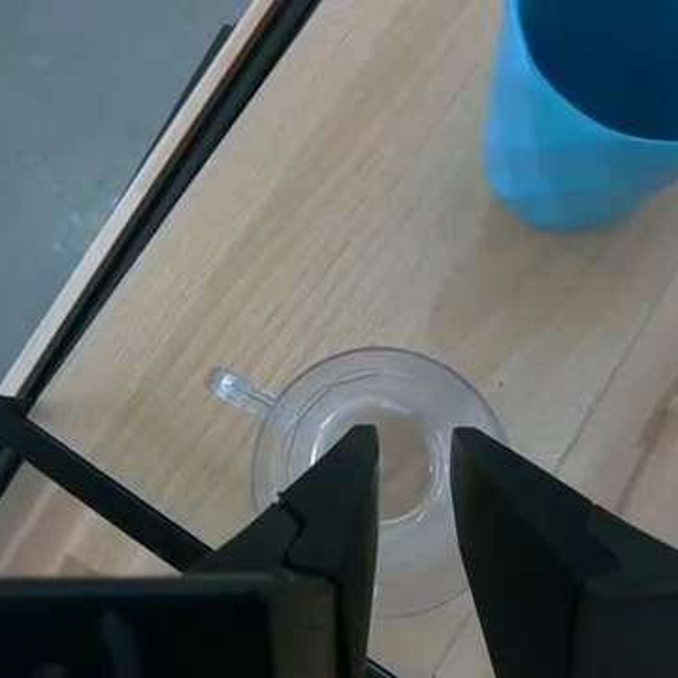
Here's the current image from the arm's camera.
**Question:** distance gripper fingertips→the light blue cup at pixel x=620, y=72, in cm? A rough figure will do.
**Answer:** 19 centimetres

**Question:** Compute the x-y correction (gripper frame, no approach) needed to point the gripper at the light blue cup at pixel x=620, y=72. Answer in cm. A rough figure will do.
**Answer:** right by 9 centimetres, up by 7 centimetres

